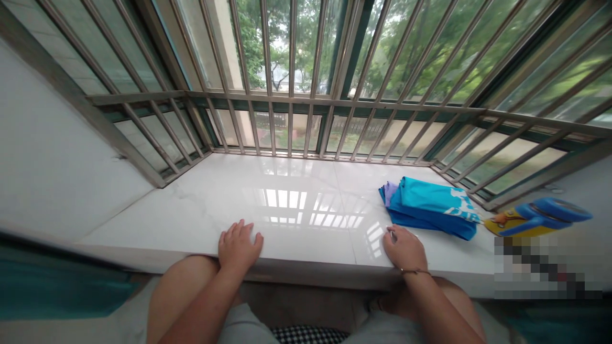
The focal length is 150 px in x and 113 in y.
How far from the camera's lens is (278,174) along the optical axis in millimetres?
1118

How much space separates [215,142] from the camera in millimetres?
990

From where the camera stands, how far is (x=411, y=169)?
923 millimetres

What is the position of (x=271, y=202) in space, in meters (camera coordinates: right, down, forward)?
(-0.304, 0.468, 1.492)

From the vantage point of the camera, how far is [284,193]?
4.487 feet

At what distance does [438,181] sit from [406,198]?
484 mm

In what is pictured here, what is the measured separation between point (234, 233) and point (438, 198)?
2.361 feet

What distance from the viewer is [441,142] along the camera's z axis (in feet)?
2.959

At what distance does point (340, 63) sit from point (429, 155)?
914mm

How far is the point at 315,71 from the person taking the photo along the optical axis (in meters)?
0.604

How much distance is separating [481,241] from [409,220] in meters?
0.218

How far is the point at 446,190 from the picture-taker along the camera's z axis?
1.838 feet

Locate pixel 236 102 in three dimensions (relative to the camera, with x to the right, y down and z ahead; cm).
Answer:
(-33.8, -44.5, 76.3)

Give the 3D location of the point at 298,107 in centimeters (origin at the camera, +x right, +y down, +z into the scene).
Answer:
(-1.9, -41.0, 76.5)

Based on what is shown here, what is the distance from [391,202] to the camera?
57.7 cm

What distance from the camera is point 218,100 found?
0.738 metres
